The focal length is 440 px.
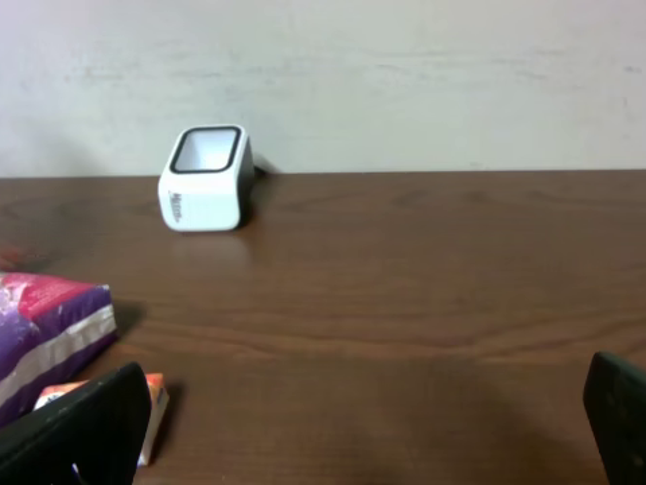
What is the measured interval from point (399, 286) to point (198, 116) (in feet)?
1.249

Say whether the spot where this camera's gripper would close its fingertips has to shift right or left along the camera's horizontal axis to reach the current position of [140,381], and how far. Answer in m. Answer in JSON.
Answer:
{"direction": "left", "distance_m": 0.045}

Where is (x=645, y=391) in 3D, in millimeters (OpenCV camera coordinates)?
(56, 26, 71)

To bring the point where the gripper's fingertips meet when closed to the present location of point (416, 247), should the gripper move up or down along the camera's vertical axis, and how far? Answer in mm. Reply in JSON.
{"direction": "up", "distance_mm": 30}

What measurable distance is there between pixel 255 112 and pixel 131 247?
23.3 cm

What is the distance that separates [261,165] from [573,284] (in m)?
0.426

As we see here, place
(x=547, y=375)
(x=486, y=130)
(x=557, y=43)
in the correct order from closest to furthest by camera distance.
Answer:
(x=547, y=375), (x=557, y=43), (x=486, y=130)

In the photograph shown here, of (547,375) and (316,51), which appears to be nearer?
(547,375)

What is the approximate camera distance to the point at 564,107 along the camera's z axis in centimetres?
51.4

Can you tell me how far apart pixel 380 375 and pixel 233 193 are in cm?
26.1

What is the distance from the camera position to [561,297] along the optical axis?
34.7cm

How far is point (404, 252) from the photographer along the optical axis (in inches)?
16.81

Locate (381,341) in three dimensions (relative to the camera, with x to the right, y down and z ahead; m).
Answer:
(0.045, 0.075, 0.328)

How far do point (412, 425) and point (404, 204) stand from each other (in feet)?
0.975

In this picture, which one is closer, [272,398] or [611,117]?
[272,398]

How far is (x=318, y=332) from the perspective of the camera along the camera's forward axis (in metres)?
0.345

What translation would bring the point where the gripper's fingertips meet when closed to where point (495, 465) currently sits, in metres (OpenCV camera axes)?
(0.090, 0.091, 0.143)

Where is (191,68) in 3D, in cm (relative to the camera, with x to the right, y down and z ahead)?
(-16.5, -22.1, 56.6)

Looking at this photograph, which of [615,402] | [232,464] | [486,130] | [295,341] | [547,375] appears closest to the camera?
[615,402]

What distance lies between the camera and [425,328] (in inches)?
13.22

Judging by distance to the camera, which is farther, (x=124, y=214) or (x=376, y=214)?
(x=124, y=214)

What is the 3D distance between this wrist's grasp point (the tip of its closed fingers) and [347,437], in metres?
0.189

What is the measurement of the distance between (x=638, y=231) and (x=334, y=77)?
0.384 metres

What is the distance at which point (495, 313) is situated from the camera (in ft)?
1.116

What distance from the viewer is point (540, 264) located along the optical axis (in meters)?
0.387

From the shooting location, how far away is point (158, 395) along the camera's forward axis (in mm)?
283

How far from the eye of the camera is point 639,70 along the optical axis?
1.571ft
